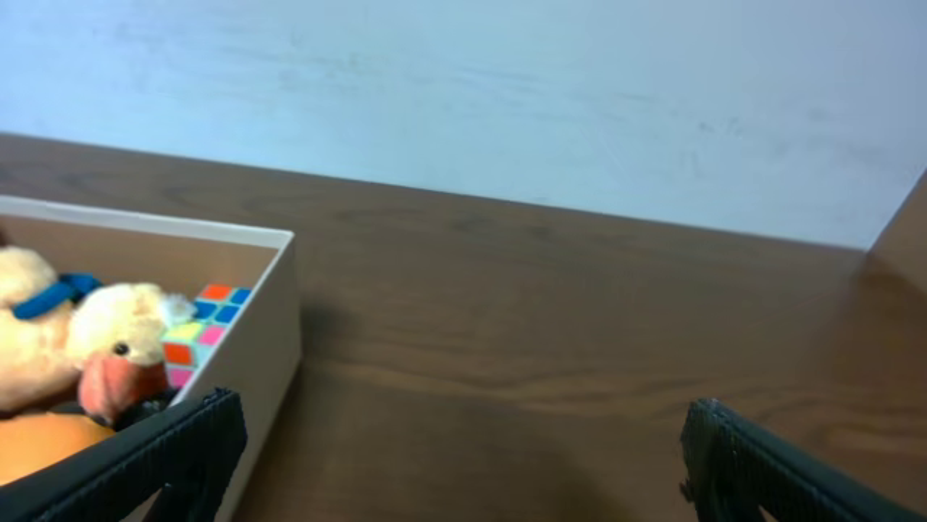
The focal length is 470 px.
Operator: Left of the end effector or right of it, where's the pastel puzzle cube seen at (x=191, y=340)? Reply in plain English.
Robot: In the photo, the pastel puzzle cube seen at (x=191, y=340) is found to the left of the gripper.
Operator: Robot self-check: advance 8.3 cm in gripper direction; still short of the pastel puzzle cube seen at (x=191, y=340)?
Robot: Yes
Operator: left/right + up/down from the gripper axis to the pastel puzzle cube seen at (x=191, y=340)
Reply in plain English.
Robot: The sideways and vertical offset from the gripper's axis to the pastel puzzle cube seen at (x=191, y=340) is 14.7 cm to the left and 7.5 cm down.
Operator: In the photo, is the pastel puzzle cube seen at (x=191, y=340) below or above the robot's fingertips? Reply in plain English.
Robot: The pastel puzzle cube seen at (x=191, y=340) appears above the robot's fingertips in the photo.
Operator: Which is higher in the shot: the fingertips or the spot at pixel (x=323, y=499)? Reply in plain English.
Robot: In the shot, the fingertips appear higher than the spot at pixel (x=323, y=499).
